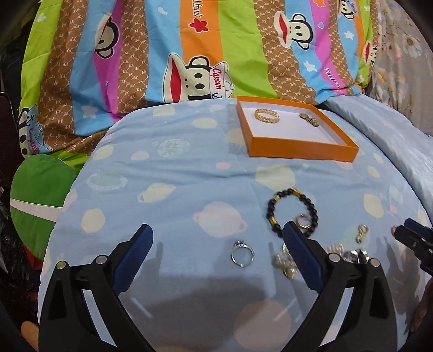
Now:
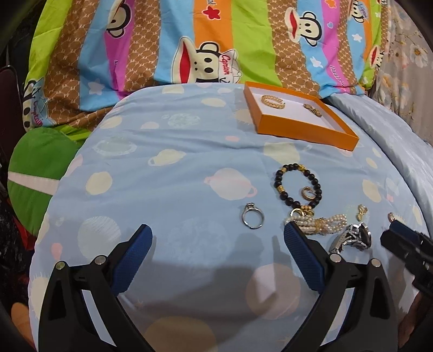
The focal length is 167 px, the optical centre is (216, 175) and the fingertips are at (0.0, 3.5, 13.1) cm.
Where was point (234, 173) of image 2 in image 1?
[224, 206]
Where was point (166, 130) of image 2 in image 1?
[155, 160]
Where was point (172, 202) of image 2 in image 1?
[162, 242]
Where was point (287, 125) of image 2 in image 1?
[281, 144]
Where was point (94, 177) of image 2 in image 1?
[88, 214]
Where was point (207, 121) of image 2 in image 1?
[198, 147]
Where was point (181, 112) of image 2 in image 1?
[172, 138]
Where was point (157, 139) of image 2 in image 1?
[147, 171]
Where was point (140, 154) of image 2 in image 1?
[130, 189]
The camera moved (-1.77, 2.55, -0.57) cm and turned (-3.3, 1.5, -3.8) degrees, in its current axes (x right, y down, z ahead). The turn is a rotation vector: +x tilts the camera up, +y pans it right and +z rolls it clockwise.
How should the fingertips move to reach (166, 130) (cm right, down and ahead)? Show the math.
In image 1: (155, 160)
Lens distortion: too large to triangulate
Depth by eye ~ 22.7 cm
Right of the camera ~ -7.3 cm
Down from the camera ~ -6.6 cm
Offset = (right, down, depth) - fingertips = (-7.3, -6.6, 22.7) - (0.0, 3.5, 13.1) = (-7.3, -10.1, 9.6) cm
Between the fingers? no
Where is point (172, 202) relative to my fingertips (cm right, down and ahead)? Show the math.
In image 1: (162, 242)
Lens distortion: too large to triangulate
Depth by eye ~ 14.7 cm
Right of the camera ~ -4.0 cm
Down from the camera ~ 2.5 cm
Offset = (right, down, depth) - fingertips = (-4.0, 2.5, 14.7) - (0.0, 3.5, 13.1) = (-4.0, -1.0, 1.6) cm
Between the fingers? no
